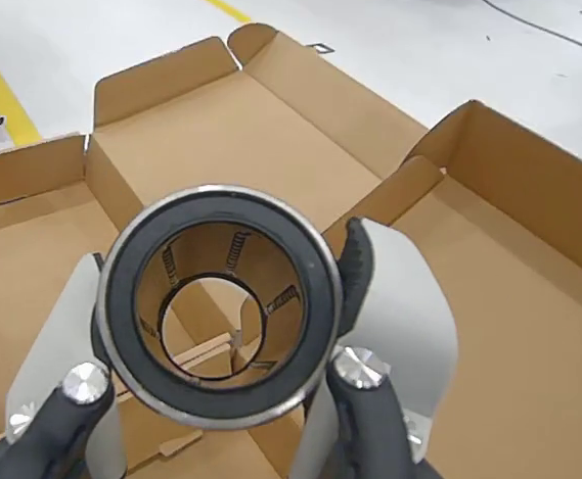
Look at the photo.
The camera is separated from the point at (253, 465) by 374 millimeters.
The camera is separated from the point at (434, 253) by 361 millimeters.
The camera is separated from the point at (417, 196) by 375 millimeters.
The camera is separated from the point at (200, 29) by 2350 millimeters.
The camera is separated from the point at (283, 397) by 100 millimeters.
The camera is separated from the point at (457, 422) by 314 millimeters.
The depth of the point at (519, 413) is 309 millimeters.
